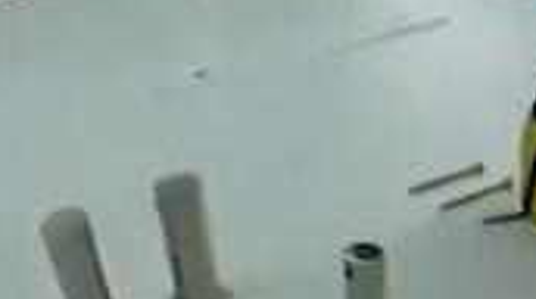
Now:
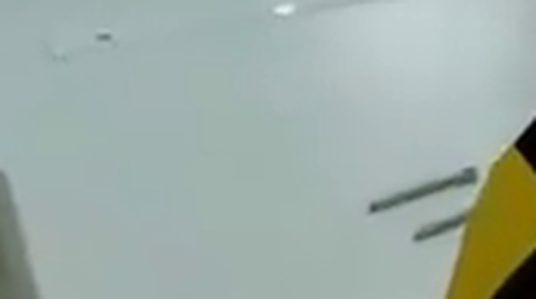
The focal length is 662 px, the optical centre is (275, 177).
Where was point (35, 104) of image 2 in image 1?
[159, 128]
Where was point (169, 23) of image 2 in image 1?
[250, 59]
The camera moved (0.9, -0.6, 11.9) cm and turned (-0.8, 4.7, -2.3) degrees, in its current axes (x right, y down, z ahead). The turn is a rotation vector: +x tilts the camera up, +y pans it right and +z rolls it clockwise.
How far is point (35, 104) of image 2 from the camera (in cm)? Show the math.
Match in image 1: (159, 128)
Lens distortion: too large to triangulate
Depth: about 33.8 cm
